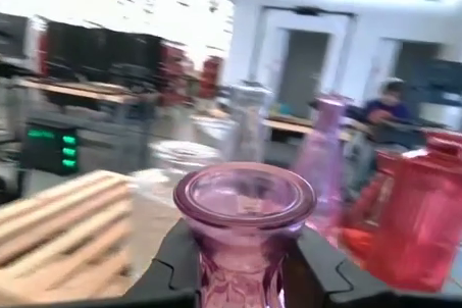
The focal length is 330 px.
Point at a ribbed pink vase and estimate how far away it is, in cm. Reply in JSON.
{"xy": [319, 161], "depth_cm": 33.0}
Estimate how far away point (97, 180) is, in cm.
43.0
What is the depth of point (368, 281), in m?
0.065
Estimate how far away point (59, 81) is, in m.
3.559
